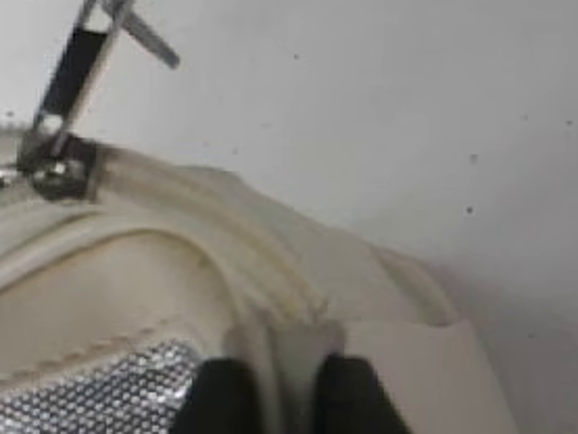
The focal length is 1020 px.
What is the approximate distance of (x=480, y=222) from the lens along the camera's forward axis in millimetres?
196

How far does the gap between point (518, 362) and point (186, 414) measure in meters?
0.105

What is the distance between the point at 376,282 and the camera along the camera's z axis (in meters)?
0.196

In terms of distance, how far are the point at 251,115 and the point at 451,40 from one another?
44mm

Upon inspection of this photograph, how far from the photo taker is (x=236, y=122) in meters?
0.214

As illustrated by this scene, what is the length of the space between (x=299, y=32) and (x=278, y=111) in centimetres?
1.7

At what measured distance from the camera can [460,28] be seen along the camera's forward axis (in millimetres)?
199

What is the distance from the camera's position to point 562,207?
192 mm

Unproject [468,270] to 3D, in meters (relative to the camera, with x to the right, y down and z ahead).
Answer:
(0.035, 0.010, 0.197)

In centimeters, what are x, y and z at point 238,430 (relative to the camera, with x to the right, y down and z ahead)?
(-0.5, 2.1, 9.8)

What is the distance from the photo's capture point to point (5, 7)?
244mm

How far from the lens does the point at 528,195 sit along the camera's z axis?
0.194m

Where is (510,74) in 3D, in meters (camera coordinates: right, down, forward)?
(0.042, -0.027, 0.195)

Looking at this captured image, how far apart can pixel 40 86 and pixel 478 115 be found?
103 mm

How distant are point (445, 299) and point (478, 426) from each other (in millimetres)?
25

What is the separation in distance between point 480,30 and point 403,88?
18mm

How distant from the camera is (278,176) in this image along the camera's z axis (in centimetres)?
20.9

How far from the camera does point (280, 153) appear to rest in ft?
0.688
